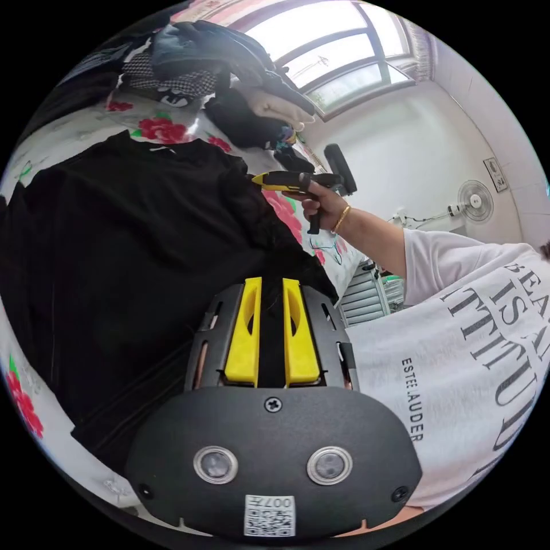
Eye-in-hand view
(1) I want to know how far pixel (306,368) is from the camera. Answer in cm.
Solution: 6.4 centimeters
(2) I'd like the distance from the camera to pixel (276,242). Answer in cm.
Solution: 33.2 centimeters
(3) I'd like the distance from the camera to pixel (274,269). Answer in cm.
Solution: 31.6 centimeters
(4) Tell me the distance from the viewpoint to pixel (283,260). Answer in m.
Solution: 0.343 meters
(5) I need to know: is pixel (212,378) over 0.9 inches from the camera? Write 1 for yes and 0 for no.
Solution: 1
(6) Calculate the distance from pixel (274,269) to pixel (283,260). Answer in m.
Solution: 0.039 meters
